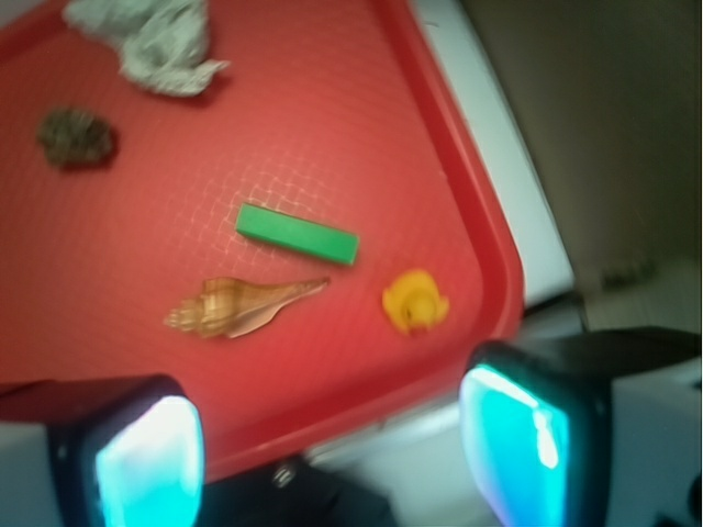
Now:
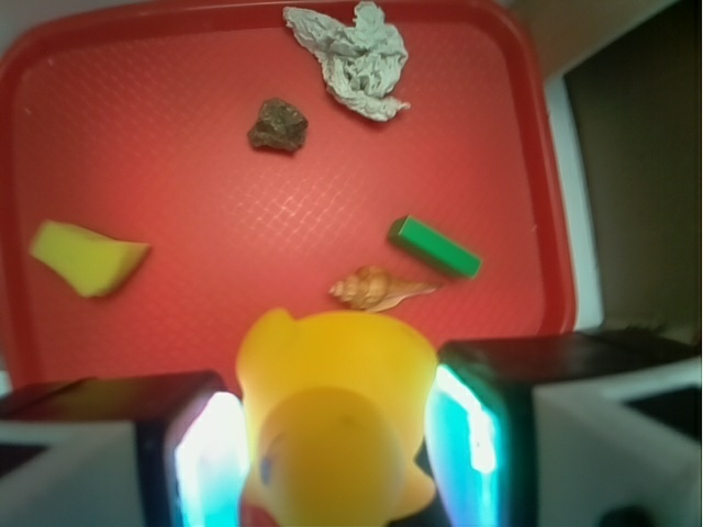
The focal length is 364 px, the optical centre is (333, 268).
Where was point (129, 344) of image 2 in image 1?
out of view
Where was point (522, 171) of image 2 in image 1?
[407, 109]
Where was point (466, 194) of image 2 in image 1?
[337, 157]
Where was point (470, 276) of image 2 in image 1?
[349, 262]
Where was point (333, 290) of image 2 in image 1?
[167, 320]
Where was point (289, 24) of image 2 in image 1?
[70, 25]
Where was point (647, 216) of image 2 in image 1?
[586, 120]
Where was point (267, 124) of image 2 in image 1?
[45, 138]
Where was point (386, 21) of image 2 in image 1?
out of view
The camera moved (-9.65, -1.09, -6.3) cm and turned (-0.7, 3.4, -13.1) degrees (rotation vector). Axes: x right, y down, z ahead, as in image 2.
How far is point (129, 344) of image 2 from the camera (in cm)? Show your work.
In image 1: out of view, so can't triangulate
Estimated depth ≈ 24.3 cm
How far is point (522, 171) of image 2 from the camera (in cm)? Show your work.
In image 1: (407, 109)
Lens distortion: small
Without the rotation = (407, 109) rotated by (0.7, -3.4, 13.1) degrees = (419, 124)
Parallax in x = 419 - 522 = -103 px
Pixels from centre = 419 - 333 = 86 px
Depth = (focal length * move right - pixels from centre * move ahead) / parallax = (364 * (-9.65) - 86 * (-6.3)) / (-103) = (-3512.6 - (-541.8)) / (-103) = -2970.8 / (-103) = 28.8 cm
